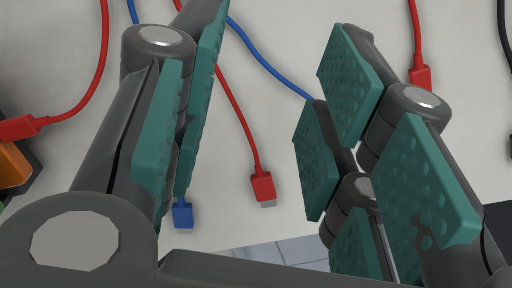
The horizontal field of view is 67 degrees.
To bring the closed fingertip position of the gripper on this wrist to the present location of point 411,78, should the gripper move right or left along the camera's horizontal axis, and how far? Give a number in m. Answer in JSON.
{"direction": "right", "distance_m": 0.092}

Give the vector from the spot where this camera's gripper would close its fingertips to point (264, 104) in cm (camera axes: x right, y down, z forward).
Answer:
(0.2, -1.1, 12.7)

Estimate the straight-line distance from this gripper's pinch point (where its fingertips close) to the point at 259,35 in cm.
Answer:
11.2

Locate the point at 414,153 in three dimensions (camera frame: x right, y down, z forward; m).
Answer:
(0.032, 0.002, 0.078)

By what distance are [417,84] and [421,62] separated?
0.014 m

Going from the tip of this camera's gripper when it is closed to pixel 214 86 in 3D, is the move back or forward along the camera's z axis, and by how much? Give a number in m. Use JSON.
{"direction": "forward", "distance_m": 0.120}

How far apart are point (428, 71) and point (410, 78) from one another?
0.035ft

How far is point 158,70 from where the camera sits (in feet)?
0.246

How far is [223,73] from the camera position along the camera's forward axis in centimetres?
24.3

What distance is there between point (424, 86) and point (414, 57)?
0.068 ft

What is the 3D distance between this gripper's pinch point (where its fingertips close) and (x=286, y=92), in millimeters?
125

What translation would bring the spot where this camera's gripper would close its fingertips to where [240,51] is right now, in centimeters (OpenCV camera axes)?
(-1.3, -4.1, 10.6)

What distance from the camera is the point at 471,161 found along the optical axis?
28.3 centimetres

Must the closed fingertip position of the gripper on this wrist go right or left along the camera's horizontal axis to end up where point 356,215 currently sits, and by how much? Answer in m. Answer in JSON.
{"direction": "right", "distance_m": 0.023}

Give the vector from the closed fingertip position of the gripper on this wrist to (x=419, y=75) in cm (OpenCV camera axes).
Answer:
(9.6, -2.7, 10.7)

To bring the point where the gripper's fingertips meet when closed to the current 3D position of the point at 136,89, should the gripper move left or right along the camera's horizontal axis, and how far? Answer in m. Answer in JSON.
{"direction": "left", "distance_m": 0.025}

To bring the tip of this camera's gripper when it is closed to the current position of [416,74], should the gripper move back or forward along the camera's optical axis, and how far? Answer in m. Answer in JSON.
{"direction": "forward", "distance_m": 0.107}

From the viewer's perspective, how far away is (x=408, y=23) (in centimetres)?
22.4

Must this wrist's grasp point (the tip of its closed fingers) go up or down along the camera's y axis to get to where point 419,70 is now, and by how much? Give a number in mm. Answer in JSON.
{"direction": "up", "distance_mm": 30}

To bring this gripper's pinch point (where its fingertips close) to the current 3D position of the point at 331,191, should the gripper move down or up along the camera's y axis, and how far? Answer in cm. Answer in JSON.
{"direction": "down", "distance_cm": 2.9}
